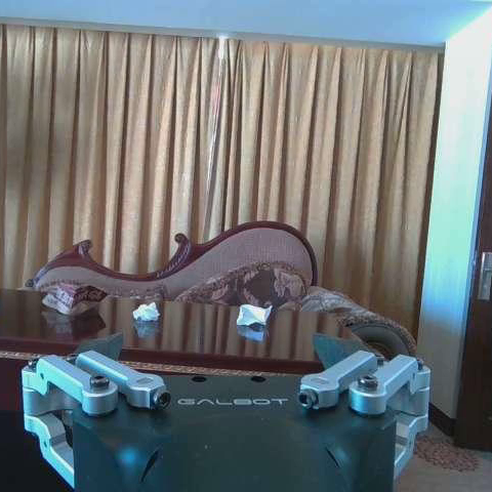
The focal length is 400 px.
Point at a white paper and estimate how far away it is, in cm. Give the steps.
Pixel: (250, 315)
Opposite edges: (239, 314), (269, 314)
Apparent span = 269 - 239 = 30 px
Real span ≈ 7.5 cm
Distance from the camera = focal length * real span / apparent span = 400 * 7.5 / 30 = 100.0 cm
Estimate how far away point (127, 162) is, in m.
2.884
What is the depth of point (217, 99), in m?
2.838
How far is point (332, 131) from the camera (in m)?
2.874
